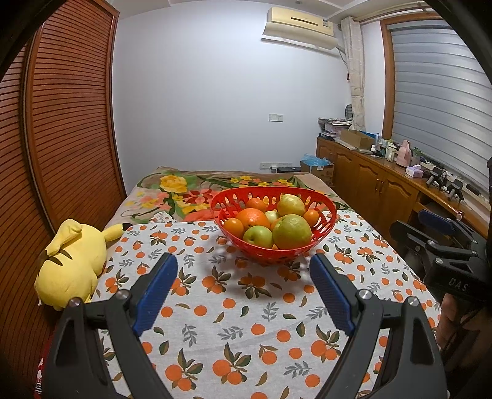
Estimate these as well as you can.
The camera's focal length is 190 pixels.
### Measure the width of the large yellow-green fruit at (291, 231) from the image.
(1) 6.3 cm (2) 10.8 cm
(1)

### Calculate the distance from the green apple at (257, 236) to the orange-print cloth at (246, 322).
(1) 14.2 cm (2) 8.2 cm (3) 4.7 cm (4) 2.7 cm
(1)

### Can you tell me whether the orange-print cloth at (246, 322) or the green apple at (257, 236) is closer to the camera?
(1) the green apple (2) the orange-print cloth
(2)

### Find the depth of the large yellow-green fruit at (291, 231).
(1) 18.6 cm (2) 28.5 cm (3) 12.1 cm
(2)

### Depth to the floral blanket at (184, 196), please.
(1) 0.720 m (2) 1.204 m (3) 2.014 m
(2)

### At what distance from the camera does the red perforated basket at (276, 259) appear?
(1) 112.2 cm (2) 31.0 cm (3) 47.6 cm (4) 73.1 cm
(2)

